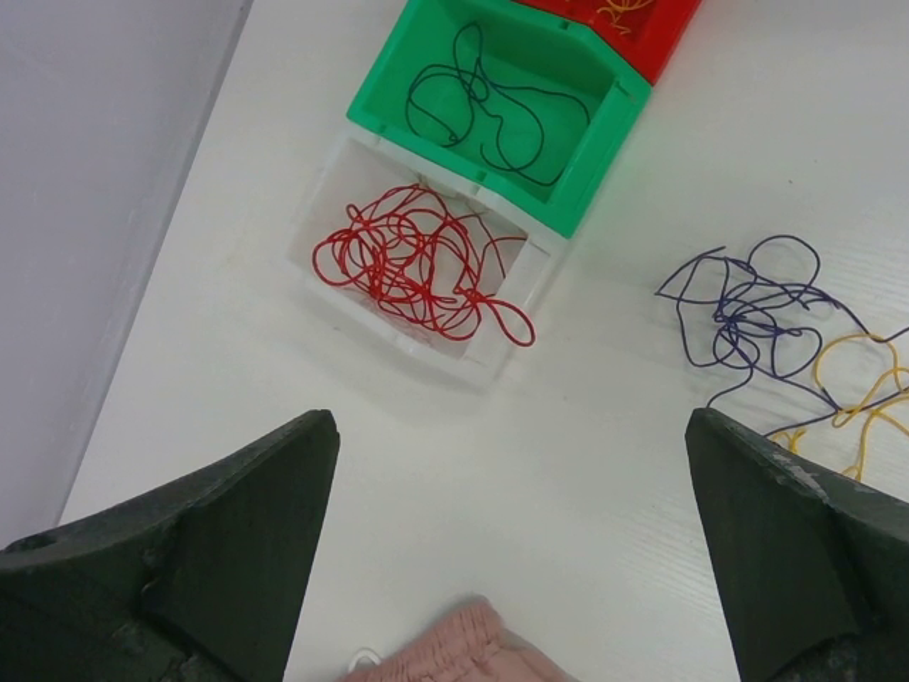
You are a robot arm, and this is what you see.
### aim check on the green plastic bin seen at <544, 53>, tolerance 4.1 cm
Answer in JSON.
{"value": false}

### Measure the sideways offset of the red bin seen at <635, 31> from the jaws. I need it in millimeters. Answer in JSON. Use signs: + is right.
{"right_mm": 86}

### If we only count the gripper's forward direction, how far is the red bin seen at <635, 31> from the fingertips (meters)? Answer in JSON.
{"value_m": 0.357}

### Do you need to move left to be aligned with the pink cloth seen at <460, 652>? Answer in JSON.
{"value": true}

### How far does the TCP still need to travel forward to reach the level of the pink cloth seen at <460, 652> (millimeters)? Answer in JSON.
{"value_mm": 22}

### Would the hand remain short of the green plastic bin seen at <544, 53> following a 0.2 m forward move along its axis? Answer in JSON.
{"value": true}

